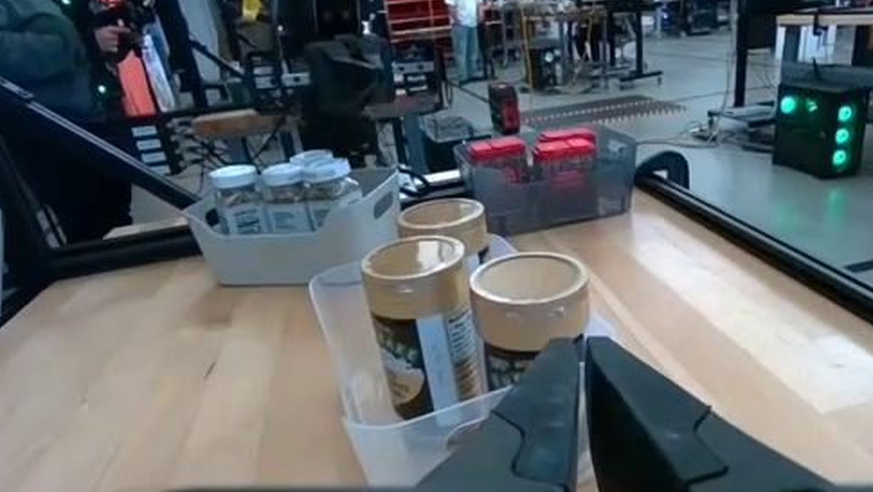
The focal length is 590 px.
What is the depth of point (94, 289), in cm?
62.9
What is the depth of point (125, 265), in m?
0.69
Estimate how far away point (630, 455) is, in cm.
8.2
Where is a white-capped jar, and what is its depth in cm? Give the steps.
Pixel: (333, 190)
Endpoints: (307, 197), (357, 185)
Size in pixels = sqrt((357 - 307)^2 + (197 - 185)^2) = 51 px
Real size ≈ 5.1 cm
Depth = focal length * real size / size in pixels = 590 * 5.1 / 51 = 59.0 cm
